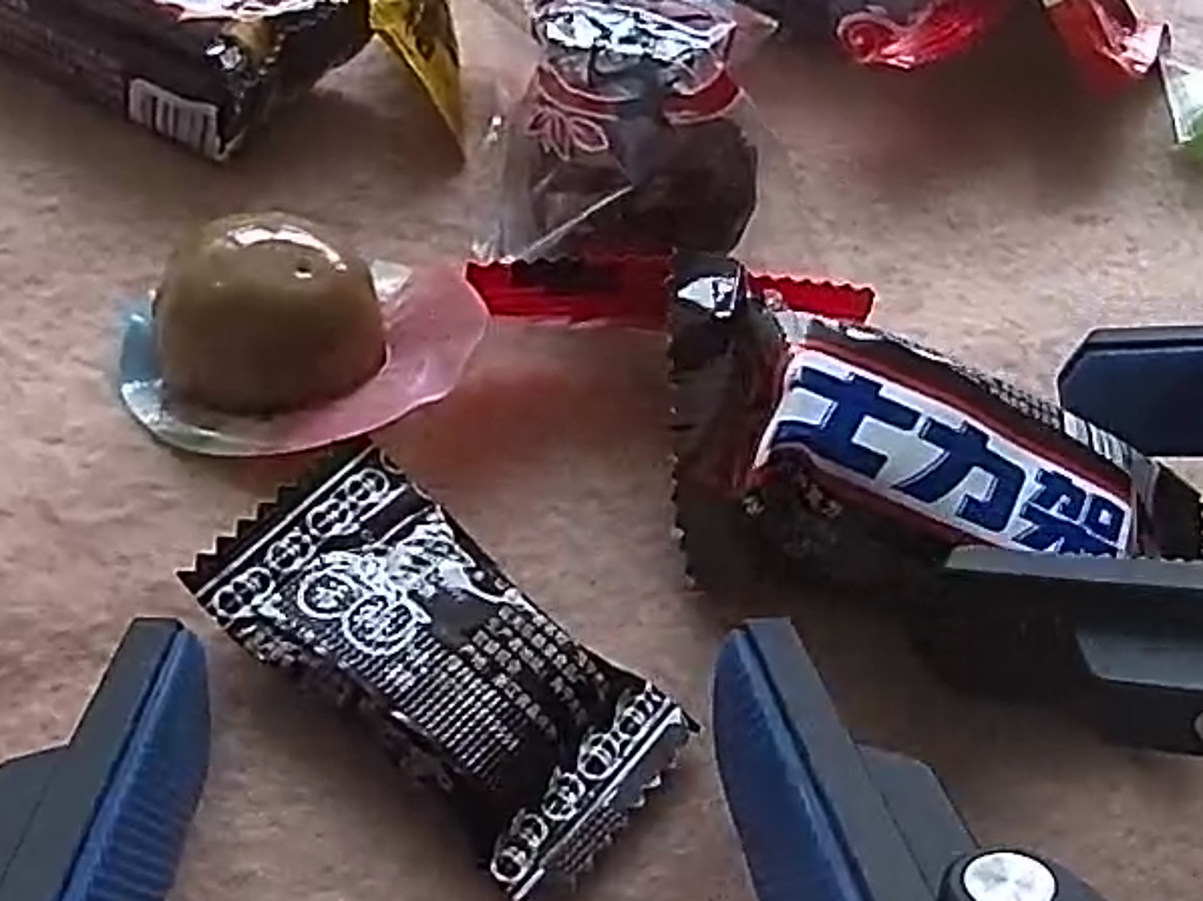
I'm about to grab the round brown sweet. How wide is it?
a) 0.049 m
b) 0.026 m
b
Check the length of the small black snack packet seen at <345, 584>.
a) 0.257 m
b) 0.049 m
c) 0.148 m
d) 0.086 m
b
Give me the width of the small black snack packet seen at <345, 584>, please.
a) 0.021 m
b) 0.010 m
a
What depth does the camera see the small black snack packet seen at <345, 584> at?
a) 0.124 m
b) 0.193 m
a
